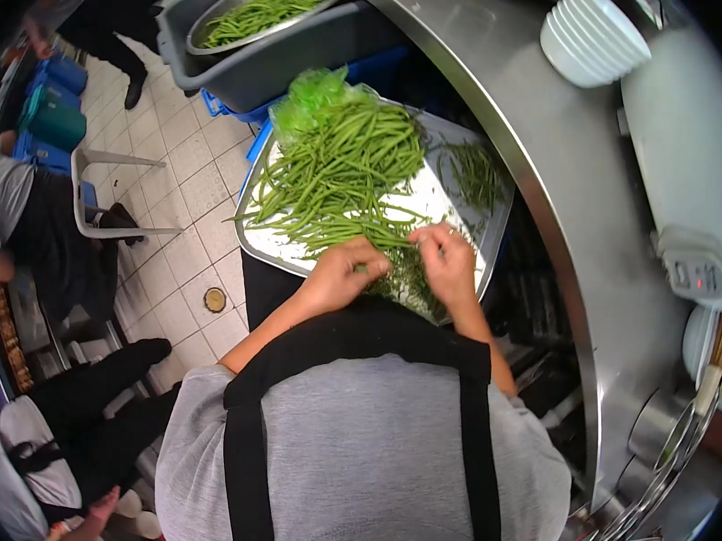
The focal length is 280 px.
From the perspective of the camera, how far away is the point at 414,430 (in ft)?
0.598

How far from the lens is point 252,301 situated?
548 mm

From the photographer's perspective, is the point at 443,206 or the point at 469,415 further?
the point at 443,206

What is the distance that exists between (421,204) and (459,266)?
0.192 m

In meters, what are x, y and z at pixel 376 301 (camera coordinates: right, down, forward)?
(0.020, 0.039, 0.353)

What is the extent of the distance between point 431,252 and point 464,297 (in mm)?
69

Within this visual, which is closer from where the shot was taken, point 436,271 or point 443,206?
point 436,271

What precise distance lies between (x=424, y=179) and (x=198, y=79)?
40.7 centimetres

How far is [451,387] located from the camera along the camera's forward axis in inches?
8.57

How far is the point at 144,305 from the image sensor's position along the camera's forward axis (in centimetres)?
100.3

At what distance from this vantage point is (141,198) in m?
0.988

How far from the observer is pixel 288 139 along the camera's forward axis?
0.425 m

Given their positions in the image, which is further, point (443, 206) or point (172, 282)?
point (172, 282)

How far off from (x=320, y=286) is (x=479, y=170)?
357mm

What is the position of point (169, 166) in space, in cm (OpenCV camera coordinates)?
(-88.2, -49.9, 99.6)

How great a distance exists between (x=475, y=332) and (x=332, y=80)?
1.588ft

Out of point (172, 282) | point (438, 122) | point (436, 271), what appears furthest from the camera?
point (172, 282)

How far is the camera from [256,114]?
460mm

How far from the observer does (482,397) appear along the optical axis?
0.713 feet

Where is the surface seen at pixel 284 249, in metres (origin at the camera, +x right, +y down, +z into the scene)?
(-0.131, -0.036, 0.460)

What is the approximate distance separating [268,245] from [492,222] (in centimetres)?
40.1

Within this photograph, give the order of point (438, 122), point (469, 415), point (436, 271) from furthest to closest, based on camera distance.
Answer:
1. point (438, 122)
2. point (436, 271)
3. point (469, 415)

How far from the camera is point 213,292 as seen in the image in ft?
3.389
